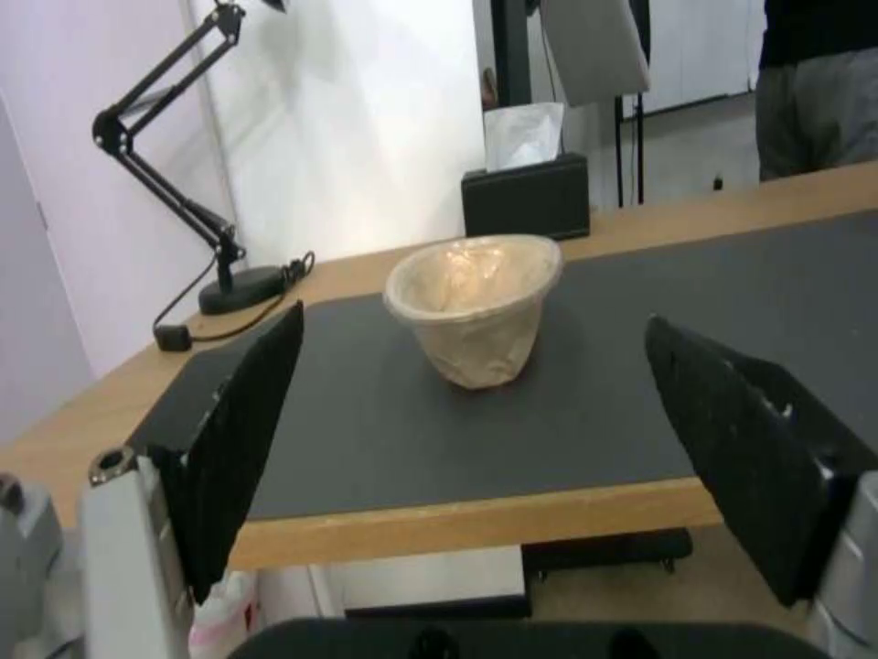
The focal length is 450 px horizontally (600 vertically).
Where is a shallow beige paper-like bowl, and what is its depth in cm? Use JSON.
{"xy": [471, 312], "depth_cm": 29.5}
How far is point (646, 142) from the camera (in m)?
2.779
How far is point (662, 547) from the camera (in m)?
1.210
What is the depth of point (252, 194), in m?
0.905
